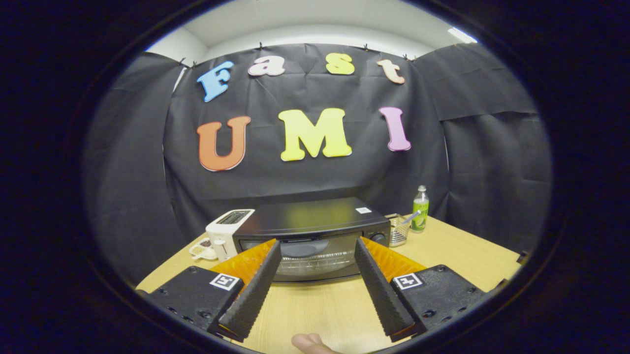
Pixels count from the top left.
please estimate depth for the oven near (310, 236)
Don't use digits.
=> Twenty-eight centimetres.
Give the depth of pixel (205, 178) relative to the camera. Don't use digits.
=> Sixty-eight centimetres.
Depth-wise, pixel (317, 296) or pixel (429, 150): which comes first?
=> Pixel (317, 296).
